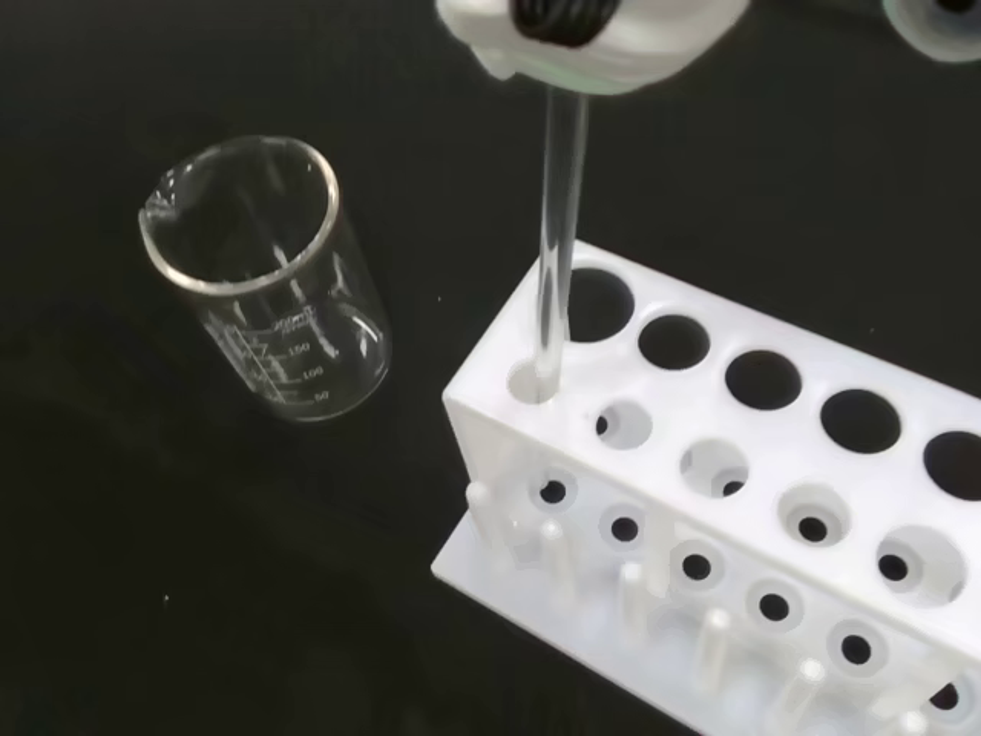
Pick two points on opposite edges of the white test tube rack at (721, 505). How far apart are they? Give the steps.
Physical span ≈ 13.5 cm
Opposite edges: (655, 705), (804, 329)
Span in the image = √((804 − 655)² + (705 − 329)²) = 404 px
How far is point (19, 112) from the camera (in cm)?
51.4
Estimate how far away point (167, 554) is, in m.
0.37
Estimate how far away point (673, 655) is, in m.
0.32
